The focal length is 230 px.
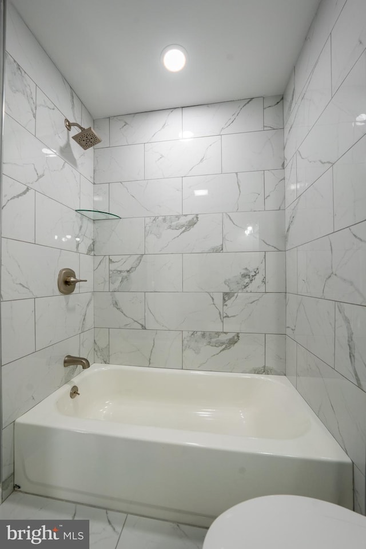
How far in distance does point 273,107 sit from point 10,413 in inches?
95.8

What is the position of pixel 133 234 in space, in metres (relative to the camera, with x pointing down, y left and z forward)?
(-0.31, 0.39, 1.79)

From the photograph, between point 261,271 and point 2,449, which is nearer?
point 2,449

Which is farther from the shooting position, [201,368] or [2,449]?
[201,368]

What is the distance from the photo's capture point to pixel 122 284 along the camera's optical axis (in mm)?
1806

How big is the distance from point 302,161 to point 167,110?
111 centimetres

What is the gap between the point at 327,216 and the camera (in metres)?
1.01

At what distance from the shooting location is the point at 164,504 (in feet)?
3.23

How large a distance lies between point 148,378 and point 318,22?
7.47ft

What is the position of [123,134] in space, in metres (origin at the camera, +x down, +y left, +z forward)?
(-1.11, 0.48, 1.83)

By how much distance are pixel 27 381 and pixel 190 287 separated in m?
1.10

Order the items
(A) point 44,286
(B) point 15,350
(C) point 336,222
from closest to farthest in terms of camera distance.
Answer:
(C) point 336,222 → (B) point 15,350 → (A) point 44,286

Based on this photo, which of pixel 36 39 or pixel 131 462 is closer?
pixel 131 462

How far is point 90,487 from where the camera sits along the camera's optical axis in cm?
104

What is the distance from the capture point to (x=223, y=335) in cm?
167

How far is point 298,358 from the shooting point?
137 cm

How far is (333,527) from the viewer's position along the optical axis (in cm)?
59

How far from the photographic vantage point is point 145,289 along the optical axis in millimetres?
1766

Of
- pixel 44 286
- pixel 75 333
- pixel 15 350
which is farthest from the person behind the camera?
pixel 75 333

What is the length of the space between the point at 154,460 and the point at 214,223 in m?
1.40

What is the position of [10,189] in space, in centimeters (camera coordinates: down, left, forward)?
(-41, 82, 109)

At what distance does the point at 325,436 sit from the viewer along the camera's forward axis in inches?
38.6

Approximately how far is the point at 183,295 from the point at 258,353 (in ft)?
2.21
